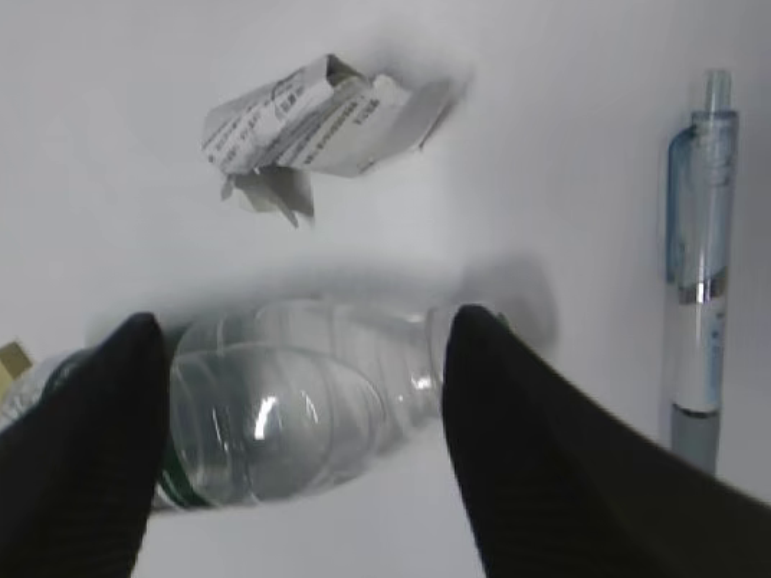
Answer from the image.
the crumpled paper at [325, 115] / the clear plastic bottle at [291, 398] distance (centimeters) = 8
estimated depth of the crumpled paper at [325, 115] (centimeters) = 19
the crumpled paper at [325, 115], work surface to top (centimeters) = 5
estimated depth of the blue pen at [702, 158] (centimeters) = 19
